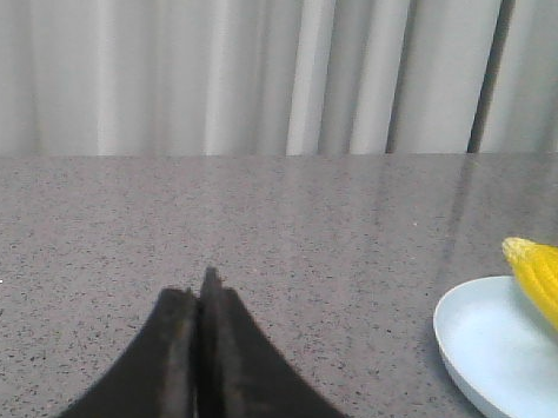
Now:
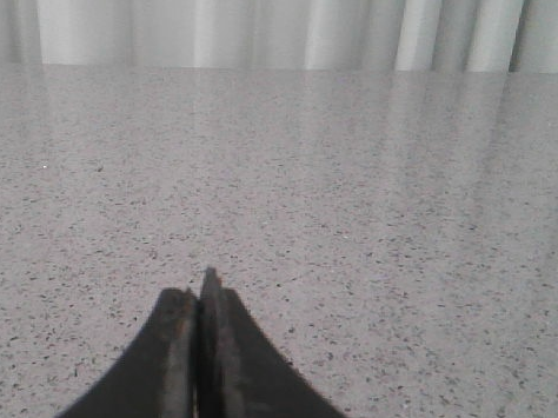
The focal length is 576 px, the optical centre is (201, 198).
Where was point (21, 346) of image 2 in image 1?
out of view
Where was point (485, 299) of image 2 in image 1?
out of view
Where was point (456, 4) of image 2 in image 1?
[337, 97]
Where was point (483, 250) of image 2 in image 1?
[347, 396]
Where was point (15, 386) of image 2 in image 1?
out of view
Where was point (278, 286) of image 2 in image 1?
out of view
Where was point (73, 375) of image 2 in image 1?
out of view
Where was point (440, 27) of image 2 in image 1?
[324, 117]
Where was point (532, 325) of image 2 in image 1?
out of view
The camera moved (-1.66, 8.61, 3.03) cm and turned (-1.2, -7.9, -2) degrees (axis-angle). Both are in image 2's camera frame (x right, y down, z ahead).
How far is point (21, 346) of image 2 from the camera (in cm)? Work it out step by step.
Same point in image 1: out of view, so can't triangulate
Estimated depth ≈ 22.7 cm
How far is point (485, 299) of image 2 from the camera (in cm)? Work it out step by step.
Same point in image 1: out of view, so can't triangulate
Estimated depth ≈ 26.0 cm
